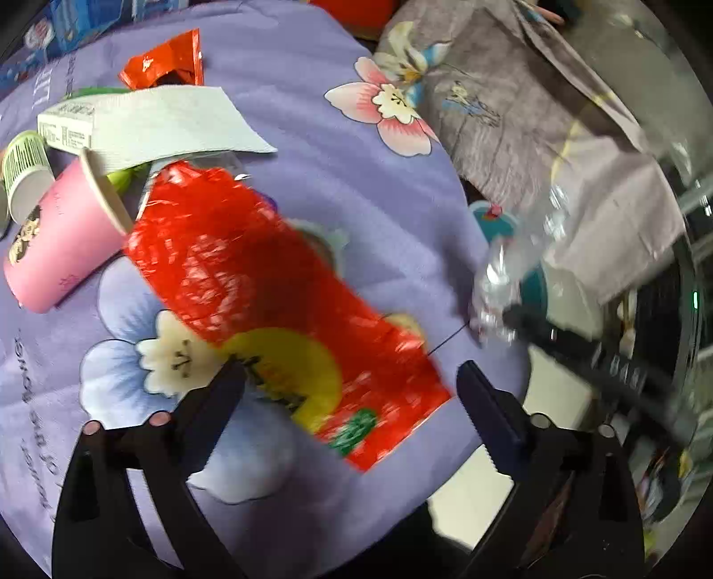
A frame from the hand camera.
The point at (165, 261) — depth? 12.7 cm
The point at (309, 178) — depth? 20.0 cm
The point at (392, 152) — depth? 24.3 cm
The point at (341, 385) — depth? 14.8 cm
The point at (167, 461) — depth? 5.0 cm
